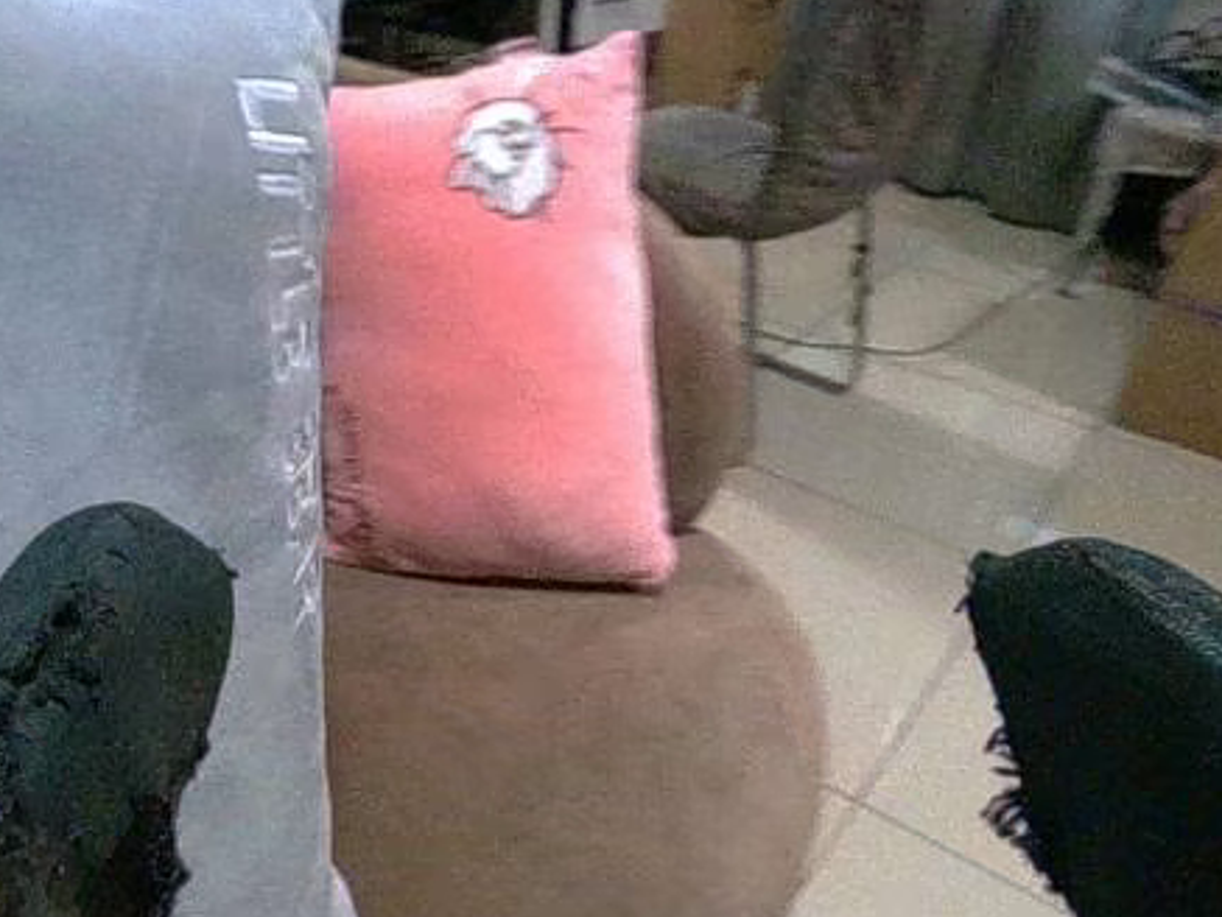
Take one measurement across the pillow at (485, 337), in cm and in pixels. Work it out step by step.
Real size ≈ 34.3 cm
Opposite edges: (467, 74), (503, 576)
Size in the image = sqrt((503 - 467)^2 + (576 - 74)^2) = 503 px
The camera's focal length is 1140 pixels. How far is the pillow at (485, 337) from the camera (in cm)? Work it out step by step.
Depth = focal length * real size / size in the image = 1140 * 34.3 / 503 = 77.7 cm
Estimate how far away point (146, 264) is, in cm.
30.5
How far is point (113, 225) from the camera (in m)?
0.298
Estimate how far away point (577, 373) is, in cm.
76.1
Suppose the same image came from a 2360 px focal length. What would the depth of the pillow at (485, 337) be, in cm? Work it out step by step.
Depth = focal length * real size / size in the image = 2360 * 34.3 / 503 = 160.9 cm
